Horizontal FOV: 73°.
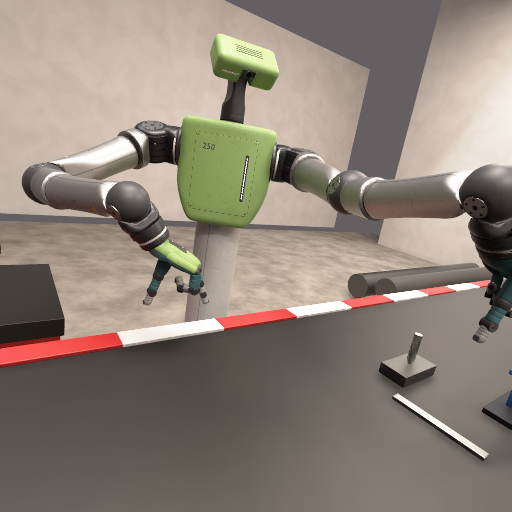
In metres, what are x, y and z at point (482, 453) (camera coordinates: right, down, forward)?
(0.353, 0.308, 0.537)

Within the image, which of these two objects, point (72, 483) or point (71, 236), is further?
point (71, 236)

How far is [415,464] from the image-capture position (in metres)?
0.504

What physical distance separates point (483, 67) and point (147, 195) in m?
7.054

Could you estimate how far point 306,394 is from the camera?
24.39 inches

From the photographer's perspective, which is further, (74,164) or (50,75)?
(50,75)

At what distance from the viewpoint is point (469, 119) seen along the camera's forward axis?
19.139 ft

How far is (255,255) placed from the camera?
15.673 ft

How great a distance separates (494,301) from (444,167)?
262.68 inches

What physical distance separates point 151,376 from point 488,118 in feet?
22.431

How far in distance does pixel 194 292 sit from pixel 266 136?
1.758 feet

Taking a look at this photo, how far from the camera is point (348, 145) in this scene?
798.3 cm

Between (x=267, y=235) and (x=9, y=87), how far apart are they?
13.820ft

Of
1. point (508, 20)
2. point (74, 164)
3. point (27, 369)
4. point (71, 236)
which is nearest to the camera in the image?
point (27, 369)

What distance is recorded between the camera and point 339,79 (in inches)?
285.29

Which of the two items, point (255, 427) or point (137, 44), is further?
point (137, 44)

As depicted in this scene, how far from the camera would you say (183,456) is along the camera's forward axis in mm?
452

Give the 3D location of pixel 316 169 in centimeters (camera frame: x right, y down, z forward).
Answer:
(15.0, -21.4, 85.3)

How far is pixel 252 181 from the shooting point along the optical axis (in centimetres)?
101.2

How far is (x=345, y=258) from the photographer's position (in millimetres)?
5511

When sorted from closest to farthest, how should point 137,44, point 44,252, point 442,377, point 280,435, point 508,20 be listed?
point 280,435
point 442,377
point 44,252
point 137,44
point 508,20

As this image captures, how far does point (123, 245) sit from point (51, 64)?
8.614ft

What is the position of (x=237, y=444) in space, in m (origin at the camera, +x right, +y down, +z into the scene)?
(-0.026, 0.265, 0.485)
